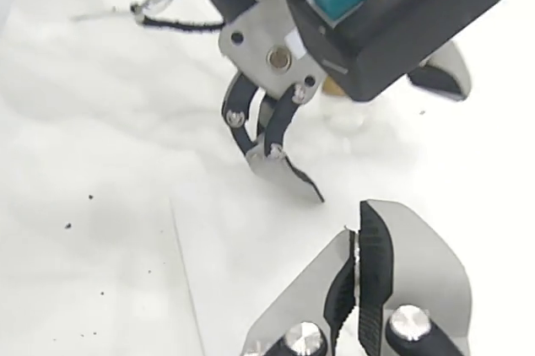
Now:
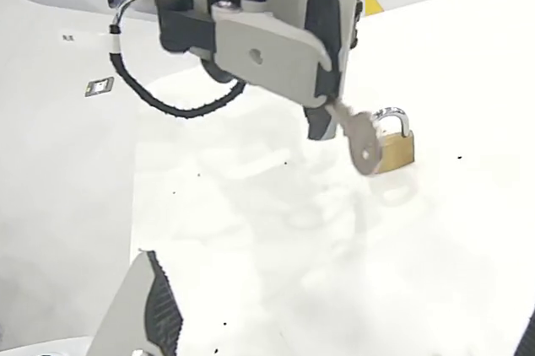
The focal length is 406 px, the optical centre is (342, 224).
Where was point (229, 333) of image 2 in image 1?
[91, 210]
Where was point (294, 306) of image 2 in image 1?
[189, 203]
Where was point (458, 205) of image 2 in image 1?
[409, 158]
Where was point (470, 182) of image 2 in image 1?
[427, 140]
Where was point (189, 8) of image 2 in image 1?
moved
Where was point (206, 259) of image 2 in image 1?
[91, 109]
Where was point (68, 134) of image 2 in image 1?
out of view
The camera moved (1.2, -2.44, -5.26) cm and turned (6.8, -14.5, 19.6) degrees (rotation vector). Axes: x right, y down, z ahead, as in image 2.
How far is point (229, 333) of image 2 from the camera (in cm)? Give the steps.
Same point in image 1: (91, 210)
Lens distortion: too large to triangulate
Estimated depth ~ 29.2 cm
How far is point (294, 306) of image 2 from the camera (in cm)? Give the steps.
Same point in image 1: (189, 203)
Lens distortion: small
Without the rotation = (189, 203) rotated by (-6.8, 14.5, -19.6) degrees = (306, 283)
Disparity in y = 283 - 306 = -23 px
Pixels from centre = 283 - 224 = 59 px
Depth = (focal length * move down - pixels from centre * move ahead) / disparity = (406 * (-2.44) - 59 * (-5.26)) / (-23) = (-990.64 - (-310.34)) / (-23) = -680.3 / (-23) = 29.6 cm
